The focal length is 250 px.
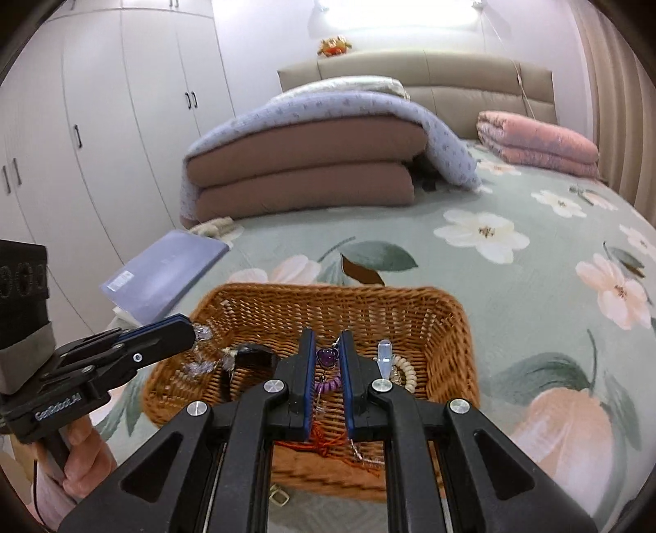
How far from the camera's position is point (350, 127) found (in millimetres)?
492

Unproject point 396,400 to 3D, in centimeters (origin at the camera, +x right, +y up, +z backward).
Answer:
(2.2, -4.0, -6.9)

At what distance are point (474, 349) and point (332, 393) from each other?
160 mm

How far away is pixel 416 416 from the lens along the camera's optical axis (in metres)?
0.062

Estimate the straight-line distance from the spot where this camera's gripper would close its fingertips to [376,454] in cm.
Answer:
12.2

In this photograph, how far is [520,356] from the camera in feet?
0.669

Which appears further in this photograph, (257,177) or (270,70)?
(270,70)

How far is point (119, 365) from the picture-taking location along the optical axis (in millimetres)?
89

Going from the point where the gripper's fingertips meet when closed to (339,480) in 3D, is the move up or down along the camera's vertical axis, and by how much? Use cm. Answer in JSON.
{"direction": "down", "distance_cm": 9.0}

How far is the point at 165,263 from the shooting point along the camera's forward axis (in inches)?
17.53

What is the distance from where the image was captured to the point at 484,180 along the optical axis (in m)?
0.634

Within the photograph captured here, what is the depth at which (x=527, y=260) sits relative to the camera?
1.051 ft

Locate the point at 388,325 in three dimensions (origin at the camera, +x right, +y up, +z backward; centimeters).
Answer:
(6.3, -5.3, -24.9)

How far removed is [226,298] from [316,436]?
0.195 m

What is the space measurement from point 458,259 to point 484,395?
229 millimetres

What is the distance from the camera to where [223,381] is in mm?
211

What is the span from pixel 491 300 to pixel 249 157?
583 millimetres

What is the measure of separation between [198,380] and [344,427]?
0.546 feet

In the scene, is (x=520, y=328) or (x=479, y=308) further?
(x=479, y=308)

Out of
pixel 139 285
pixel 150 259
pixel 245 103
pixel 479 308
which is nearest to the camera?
pixel 479 308

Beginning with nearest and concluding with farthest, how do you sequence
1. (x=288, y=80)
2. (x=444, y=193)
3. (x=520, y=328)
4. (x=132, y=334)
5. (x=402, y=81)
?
(x=132, y=334) < (x=520, y=328) < (x=444, y=193) < (x=402, y=81) < (x=288, y=80)

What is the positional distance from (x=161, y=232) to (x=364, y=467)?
1.446 m

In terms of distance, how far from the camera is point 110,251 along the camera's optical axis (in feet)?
2.840

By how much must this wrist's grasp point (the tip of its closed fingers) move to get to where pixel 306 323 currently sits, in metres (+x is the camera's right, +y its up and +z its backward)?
(-0.024, -0.019, -0.145)

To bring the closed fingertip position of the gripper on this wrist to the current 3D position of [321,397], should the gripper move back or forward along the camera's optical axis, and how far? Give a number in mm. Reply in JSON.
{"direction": "forward", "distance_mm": 77}

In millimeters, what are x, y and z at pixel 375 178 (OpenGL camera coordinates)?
(109, 214, -533)

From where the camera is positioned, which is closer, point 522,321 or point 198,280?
point 522,321
